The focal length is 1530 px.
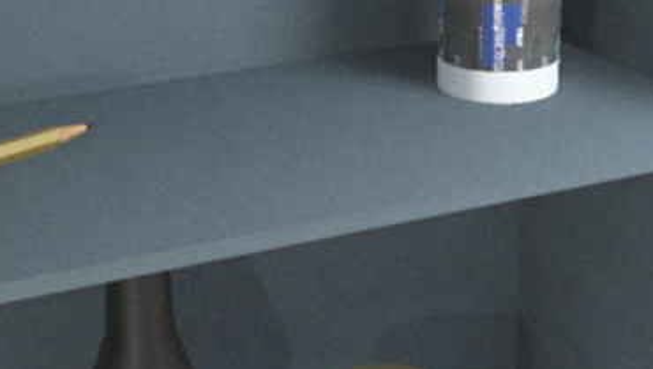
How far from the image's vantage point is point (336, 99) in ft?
2.388

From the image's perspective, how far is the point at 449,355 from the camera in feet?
2.943

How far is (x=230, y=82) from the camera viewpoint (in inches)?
29.72

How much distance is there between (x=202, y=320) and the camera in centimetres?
81.4

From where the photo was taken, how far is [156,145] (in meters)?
0.670

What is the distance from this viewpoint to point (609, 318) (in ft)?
2.702

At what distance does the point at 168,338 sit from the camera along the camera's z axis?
27.35 inches

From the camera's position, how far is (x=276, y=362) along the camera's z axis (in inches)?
33.23

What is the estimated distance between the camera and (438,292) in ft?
2.882
